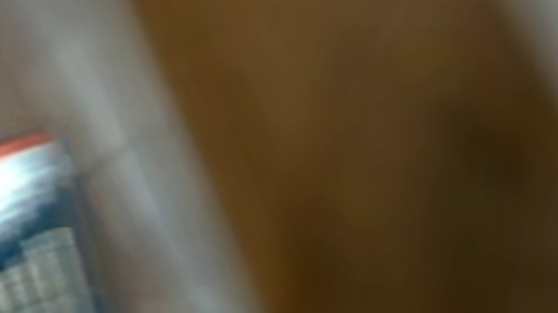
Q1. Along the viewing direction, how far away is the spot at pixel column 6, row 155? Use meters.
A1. 0.305 m from the camera.

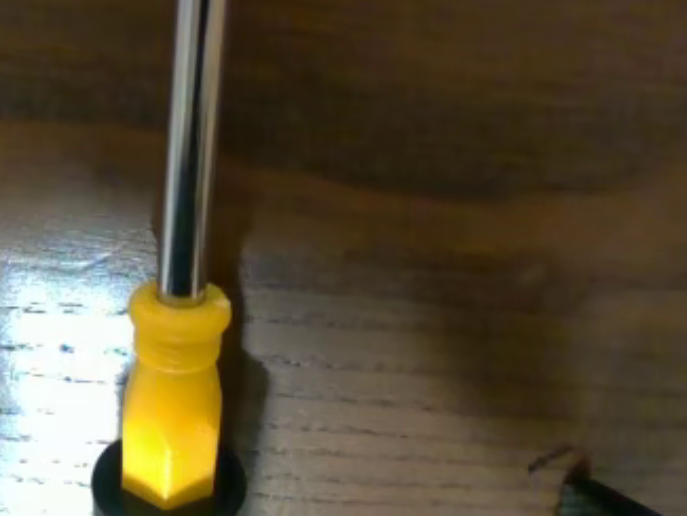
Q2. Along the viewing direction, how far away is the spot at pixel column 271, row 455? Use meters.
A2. 0.090 m from the camera.

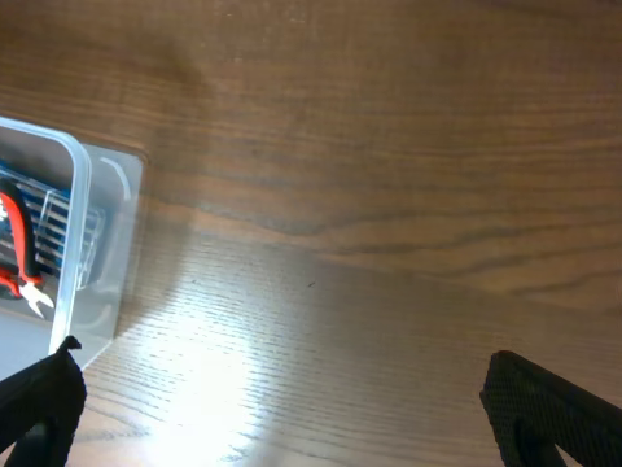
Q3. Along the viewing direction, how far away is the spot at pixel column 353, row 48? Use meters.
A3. 0.300 m from the camera.

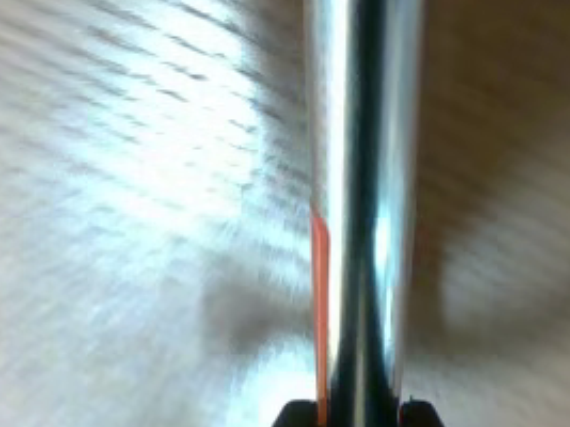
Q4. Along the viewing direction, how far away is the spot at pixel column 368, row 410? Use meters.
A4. 0.076 m from the camera.

